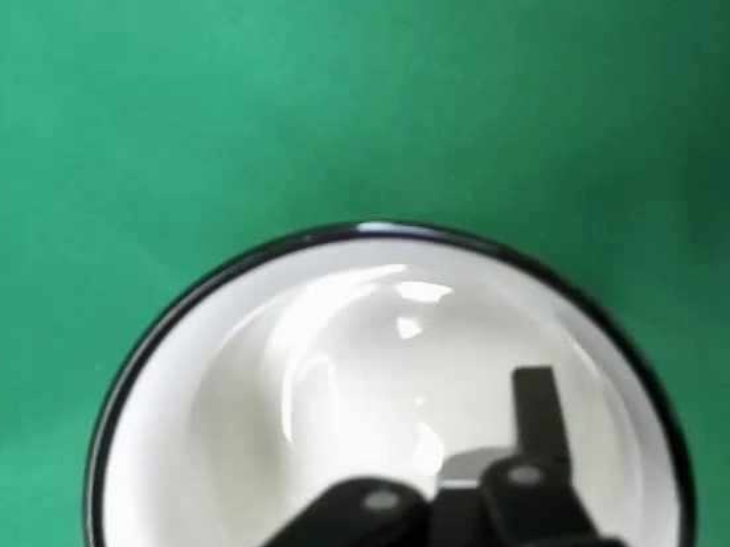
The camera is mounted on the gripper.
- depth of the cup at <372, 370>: 225 millimetres
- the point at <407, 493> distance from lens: 120 millimetres
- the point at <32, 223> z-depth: 249 millimetres
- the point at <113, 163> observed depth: 245 millimetres
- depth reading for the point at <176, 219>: 245 millimetres
